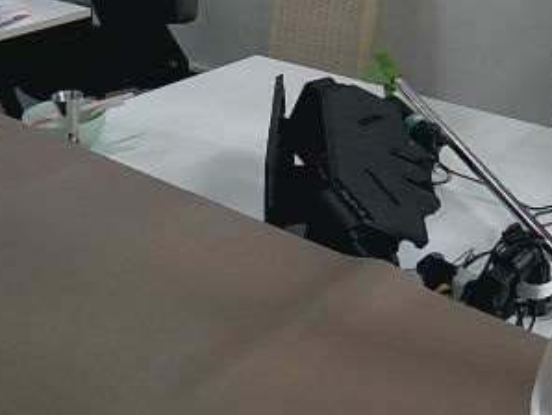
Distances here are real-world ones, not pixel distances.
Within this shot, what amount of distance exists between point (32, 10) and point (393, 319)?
5.718 ft

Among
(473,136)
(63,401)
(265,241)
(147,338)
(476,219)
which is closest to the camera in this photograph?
(63,401)

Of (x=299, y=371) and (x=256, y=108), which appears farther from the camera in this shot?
(x=256, y=108)

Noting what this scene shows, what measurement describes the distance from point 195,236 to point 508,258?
0.326 m

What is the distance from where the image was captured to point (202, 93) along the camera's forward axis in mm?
1627

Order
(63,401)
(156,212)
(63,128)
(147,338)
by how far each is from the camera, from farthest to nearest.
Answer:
1. (63,128)
2. (156,212)
3. (147,338)
4. (63,401)

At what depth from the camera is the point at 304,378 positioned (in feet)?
2.301

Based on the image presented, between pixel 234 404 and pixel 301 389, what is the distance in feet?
0.183

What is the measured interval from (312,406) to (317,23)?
232.9 centimetres

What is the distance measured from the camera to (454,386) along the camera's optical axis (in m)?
0.688

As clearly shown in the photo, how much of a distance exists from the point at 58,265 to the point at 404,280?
1.148ft

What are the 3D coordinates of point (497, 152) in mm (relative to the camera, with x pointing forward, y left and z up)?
(1354, -348, 86)

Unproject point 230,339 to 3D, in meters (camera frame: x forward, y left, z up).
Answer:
(0.751, 0.040, -0.117)

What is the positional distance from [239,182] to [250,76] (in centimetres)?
50.0

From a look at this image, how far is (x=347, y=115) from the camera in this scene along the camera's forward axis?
1.029 metres

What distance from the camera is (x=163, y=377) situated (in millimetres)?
705

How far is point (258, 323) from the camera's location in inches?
30.45

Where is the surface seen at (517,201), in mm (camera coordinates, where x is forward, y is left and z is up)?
(1105, -311, 8)

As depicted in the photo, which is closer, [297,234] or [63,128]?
[297,234]

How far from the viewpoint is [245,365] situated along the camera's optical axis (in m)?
0.718

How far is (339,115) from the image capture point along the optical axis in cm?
102.2

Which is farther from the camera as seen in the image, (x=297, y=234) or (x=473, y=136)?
(x=473, y=136)

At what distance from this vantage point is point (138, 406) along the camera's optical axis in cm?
67.5
